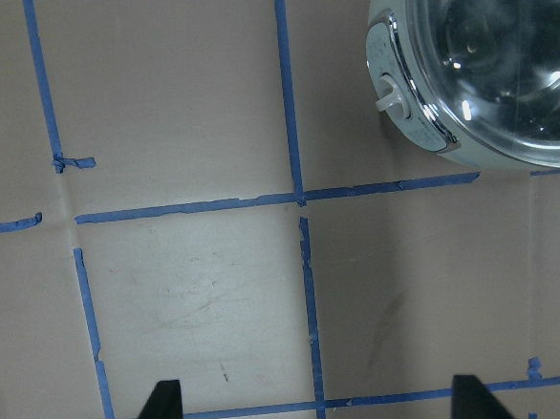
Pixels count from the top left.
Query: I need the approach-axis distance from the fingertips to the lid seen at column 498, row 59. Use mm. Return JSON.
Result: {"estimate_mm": 237}
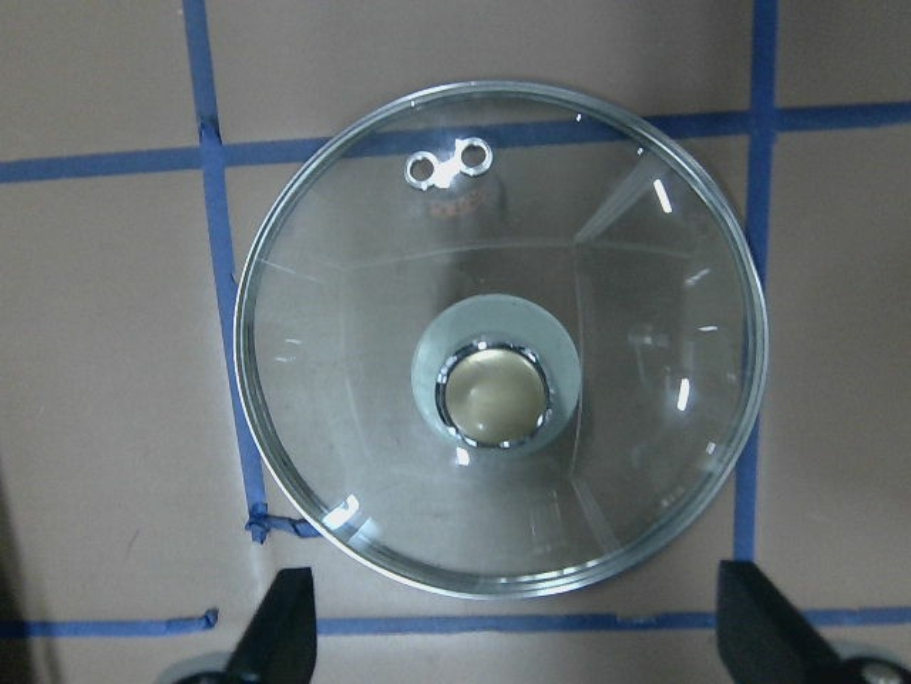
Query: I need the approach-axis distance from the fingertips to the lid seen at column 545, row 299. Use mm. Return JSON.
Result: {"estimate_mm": 177}
